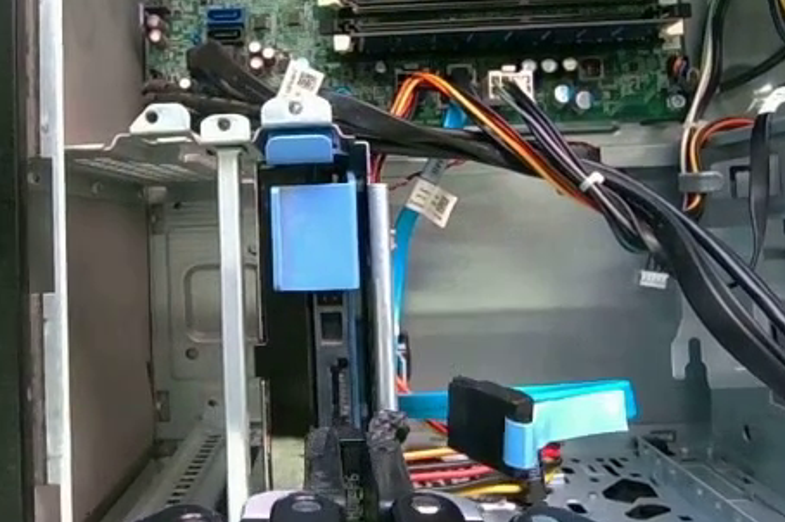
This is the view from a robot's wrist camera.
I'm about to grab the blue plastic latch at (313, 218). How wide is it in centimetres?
2.1 centimetres

